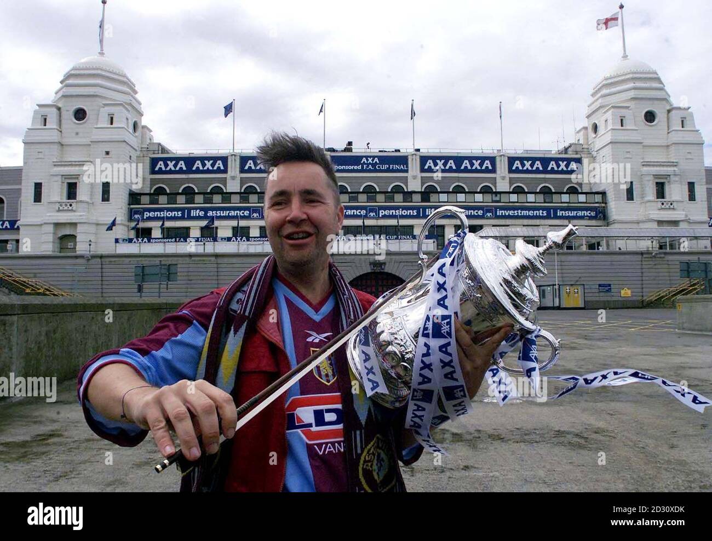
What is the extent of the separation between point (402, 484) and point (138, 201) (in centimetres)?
5113

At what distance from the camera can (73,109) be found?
155 ft

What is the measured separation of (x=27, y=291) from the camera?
118ft

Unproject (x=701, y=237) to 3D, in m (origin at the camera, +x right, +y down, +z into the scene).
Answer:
(29.80, -2.84, 41.12)

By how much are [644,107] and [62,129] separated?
194 feet

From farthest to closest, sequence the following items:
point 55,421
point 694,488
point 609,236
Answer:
point 609,236, point 55,421, point 694,488

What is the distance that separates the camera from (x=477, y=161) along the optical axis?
51781mm

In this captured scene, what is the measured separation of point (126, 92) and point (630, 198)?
52.3 m

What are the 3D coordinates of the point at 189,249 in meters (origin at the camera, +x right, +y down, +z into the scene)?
(-13.95, -1.79, 39.88)

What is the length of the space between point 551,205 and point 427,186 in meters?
12.7

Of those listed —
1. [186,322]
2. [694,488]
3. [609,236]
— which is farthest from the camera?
[609,236]

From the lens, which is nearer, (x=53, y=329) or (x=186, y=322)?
(x=186, y=322)

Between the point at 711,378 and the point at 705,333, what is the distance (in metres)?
10.1

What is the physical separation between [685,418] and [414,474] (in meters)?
3.59

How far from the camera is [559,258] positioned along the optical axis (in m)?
40.2

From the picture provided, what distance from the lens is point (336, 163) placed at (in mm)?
49156

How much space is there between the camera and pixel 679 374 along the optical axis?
26.8 feet

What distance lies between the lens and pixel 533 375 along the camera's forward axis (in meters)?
1.63

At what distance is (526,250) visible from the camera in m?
1.57

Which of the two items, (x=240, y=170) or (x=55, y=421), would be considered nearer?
(x=55, y=421)

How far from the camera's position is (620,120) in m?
48.9

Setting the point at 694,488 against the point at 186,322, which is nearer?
the point at 186,322

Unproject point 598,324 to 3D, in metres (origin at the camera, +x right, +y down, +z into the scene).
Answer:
(10.97, 2.45, 21.52)
